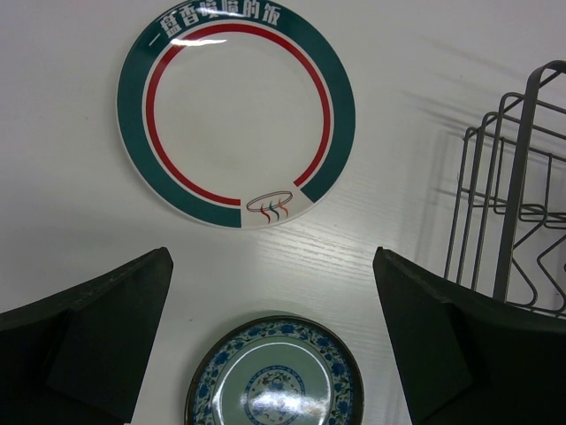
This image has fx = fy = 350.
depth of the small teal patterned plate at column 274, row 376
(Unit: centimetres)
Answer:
Approx. 29.6 cm
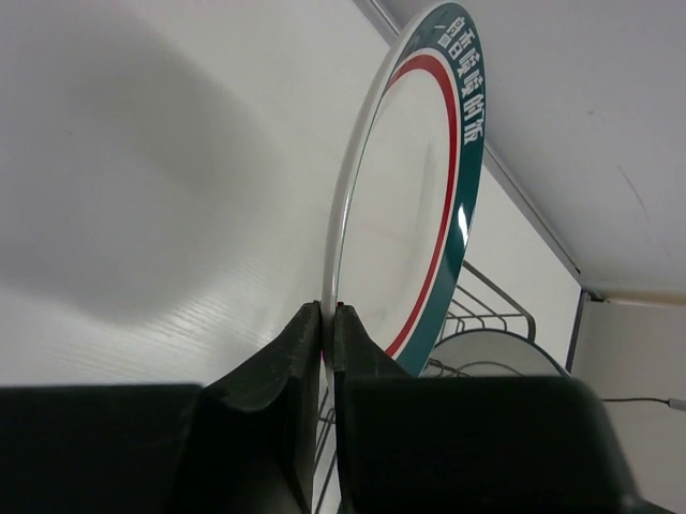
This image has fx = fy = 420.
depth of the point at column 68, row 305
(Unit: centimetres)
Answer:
Approx. 29.2 cm
